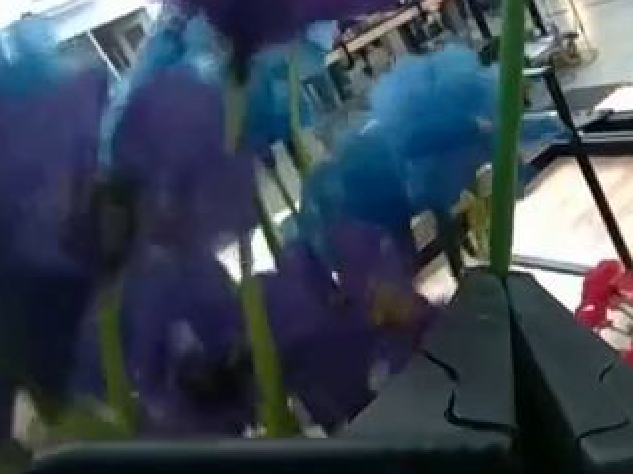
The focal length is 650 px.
Question: Relative to the camera, is the spot at pixel <613, 175> nearer than the spot at pixel <481, 292>?
Answer: No.

Question: Of the spot at pixel <525, 246> and the spot at pixel <625, 37>, which lies nearer to the camera?
Answer: The spot at pixel <525, 246>.

Question: how far away is the spot at pixel <555, 197> from the camera in this shot
Give it in inches.
Answer: Roughly 25.6 in.

Question: Checking: how far is the spot at pixel <525, 246> from the spot at pixel <555, 197> in inches?
Answer: Roughly 3.5 in.

Question: Say whether the spot at pixel <583, 39> sits closer to the lens than the spot at pixel <553, 394> does.
Answer: No.

Question: What's the 3D distance the spot at pixel <613, 175> to the spot at pixel <625, 37> in inches?
Answer: Roughly 150.0 in.

